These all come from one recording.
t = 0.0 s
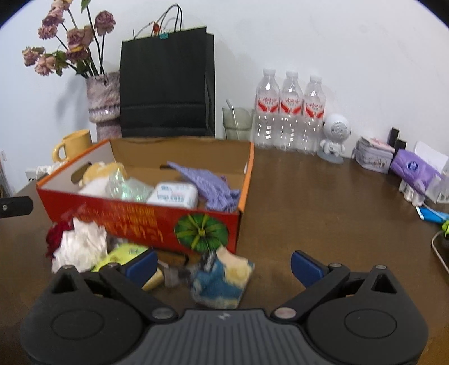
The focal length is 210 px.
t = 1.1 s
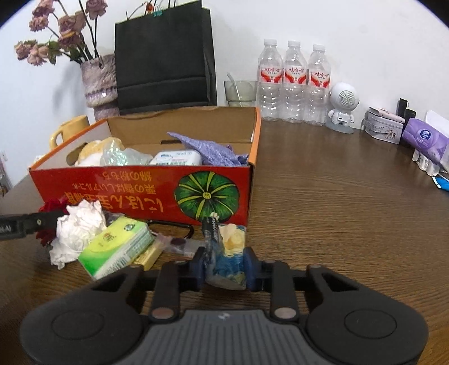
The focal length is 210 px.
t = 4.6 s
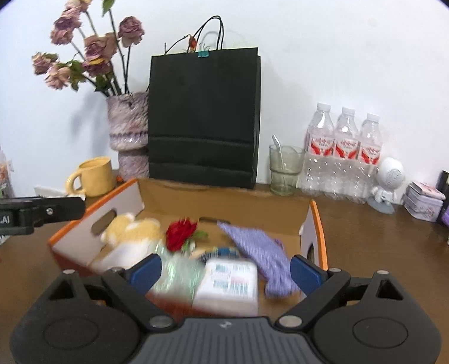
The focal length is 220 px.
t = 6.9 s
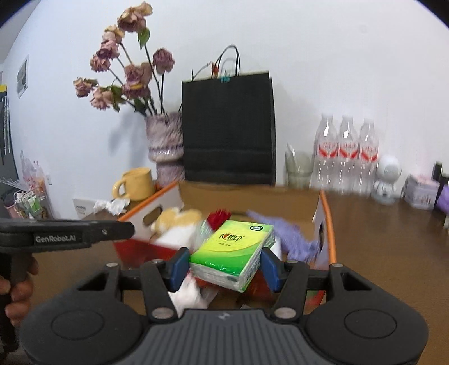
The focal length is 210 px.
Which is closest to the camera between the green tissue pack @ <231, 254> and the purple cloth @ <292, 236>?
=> the green tissue pack
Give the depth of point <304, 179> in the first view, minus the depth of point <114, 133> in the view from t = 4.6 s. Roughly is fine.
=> -9 centimeters
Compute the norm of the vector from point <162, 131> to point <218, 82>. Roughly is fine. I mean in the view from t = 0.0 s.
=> 21 centimeters
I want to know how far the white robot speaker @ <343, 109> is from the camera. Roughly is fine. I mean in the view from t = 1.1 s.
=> 44 centimeters
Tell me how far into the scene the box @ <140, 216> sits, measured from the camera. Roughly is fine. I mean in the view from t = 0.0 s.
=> 22 centimeters
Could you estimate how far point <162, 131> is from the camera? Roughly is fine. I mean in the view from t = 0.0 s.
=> 51 centimeters
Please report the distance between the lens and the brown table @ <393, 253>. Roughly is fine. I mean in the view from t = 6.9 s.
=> 29 centimeters
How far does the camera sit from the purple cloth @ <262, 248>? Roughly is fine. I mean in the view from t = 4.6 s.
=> 28 centimeters
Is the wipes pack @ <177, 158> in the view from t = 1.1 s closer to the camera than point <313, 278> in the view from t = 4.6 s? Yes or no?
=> no
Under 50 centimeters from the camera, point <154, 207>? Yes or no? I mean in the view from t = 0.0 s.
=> yes
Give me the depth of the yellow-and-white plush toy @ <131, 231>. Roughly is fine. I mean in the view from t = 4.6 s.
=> 27 centimeters
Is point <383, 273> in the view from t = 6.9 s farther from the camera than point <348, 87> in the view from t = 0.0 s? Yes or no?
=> no
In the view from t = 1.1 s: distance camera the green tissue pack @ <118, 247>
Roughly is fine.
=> 15 centimeters
